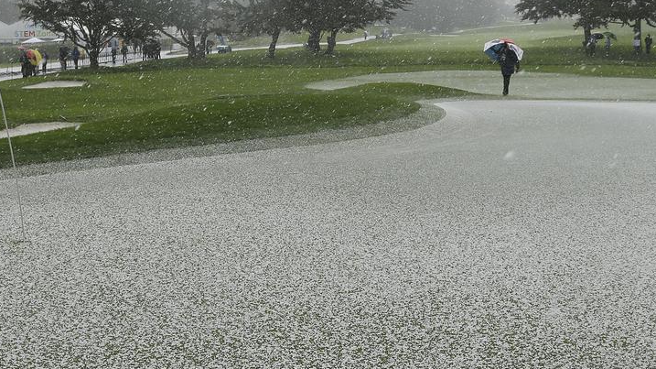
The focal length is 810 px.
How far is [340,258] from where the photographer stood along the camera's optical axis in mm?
9927

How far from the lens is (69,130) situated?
20539 millimetres

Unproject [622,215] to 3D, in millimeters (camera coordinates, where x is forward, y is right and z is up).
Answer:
(11922, 4211, -459)

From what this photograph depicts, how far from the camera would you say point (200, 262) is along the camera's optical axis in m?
9.70

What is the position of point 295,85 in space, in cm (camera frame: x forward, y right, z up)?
(3948, -163, 478)

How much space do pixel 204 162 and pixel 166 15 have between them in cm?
4973

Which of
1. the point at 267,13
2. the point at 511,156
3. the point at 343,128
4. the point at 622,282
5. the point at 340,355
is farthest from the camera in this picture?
the point at 267,13

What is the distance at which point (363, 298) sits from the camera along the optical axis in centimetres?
862

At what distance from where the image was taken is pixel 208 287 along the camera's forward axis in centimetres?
883

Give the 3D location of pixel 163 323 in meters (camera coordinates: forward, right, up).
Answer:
(7.85, -1.64, -1.38)

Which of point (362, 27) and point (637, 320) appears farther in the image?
point (362, 27)

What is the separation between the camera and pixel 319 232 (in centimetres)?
1104

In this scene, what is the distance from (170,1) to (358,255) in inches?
2271

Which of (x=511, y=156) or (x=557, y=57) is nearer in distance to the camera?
(x=511, y=156)

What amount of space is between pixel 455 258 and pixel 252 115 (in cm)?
1269

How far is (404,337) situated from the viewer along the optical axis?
7.61 meters

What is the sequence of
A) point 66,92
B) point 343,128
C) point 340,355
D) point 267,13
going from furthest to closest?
1. point 267,13
2. point 66,92
3. point 343,128
4. point 340,355

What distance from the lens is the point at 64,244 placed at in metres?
10.5

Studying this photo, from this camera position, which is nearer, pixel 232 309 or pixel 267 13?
pixel 232 309

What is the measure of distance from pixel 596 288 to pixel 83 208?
7.63 metres

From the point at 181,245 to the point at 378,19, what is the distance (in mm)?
56370

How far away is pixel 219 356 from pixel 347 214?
16.9 ft

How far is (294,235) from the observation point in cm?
1083
